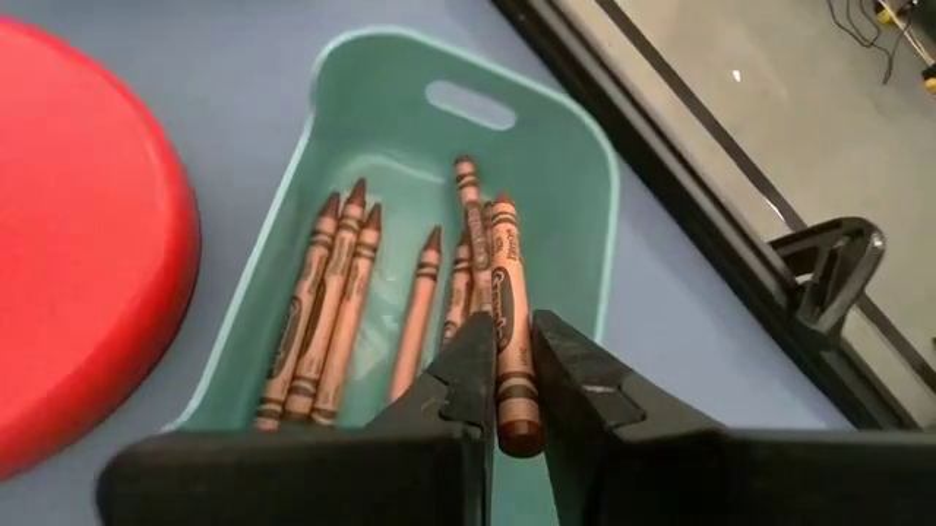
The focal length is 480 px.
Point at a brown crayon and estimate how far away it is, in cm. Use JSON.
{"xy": [303, 386], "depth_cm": 15.7}
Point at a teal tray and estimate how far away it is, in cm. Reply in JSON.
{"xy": [385, 136], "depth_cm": 18.9}
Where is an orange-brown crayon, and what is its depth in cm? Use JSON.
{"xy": [307, 290], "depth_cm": 16.7}
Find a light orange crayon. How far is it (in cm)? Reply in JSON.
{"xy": [521, 437], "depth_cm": 8.1}
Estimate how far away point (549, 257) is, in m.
0.18
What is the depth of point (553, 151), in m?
0.18
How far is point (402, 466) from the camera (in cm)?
3.5
